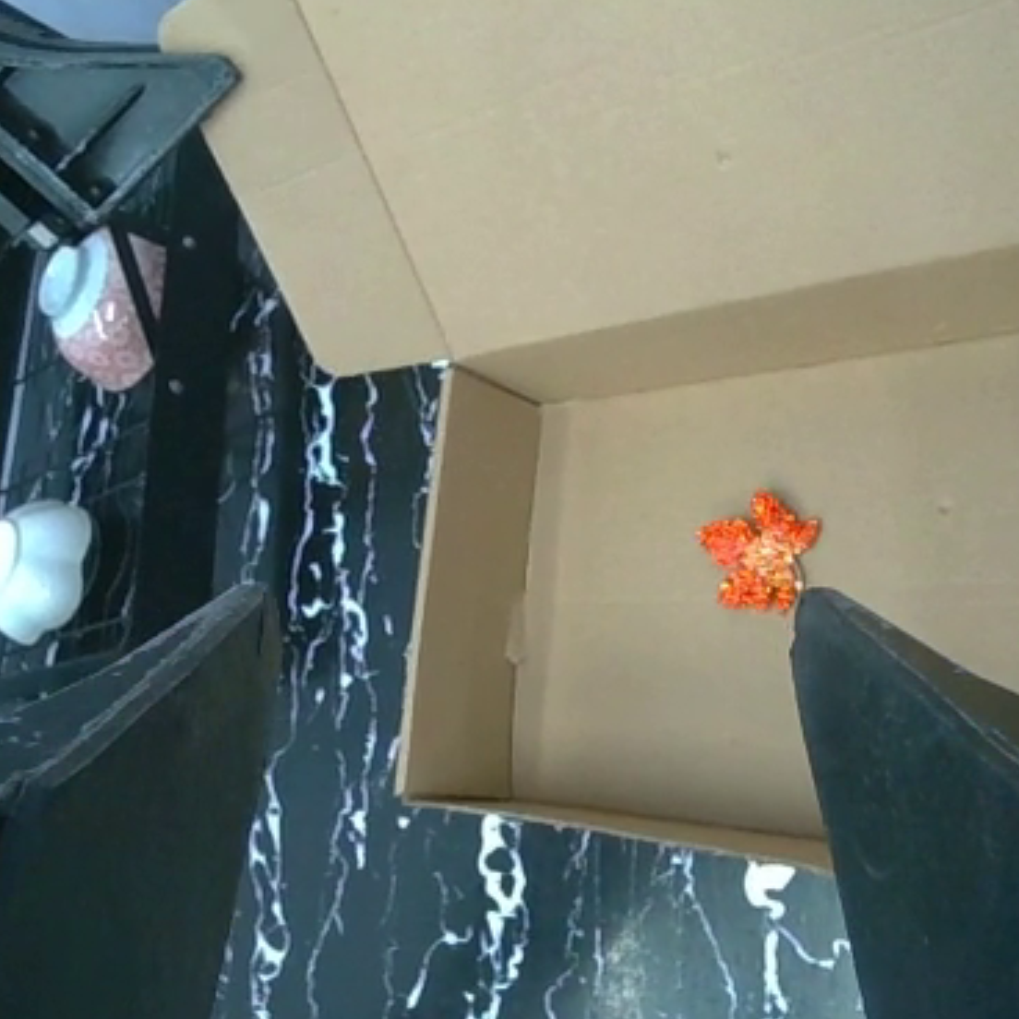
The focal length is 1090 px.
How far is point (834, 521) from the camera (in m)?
0.401
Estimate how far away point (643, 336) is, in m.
0.418
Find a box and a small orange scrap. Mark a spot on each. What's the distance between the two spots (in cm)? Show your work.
Box: at (710, 114), depth: about 34.1 cm
Small orange scrap: at (760, 552), depth: about 41.1 cm
Difference across the image: about 14.6 cm
Depth difference = 41.1 - 34.1 = 7.0 cm
Distance = sqrt(difference across the image^2 + depth difference^2) = sqrt(14.6^2 + 7.0^2) = 16.2 cm
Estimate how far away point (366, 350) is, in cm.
47.6
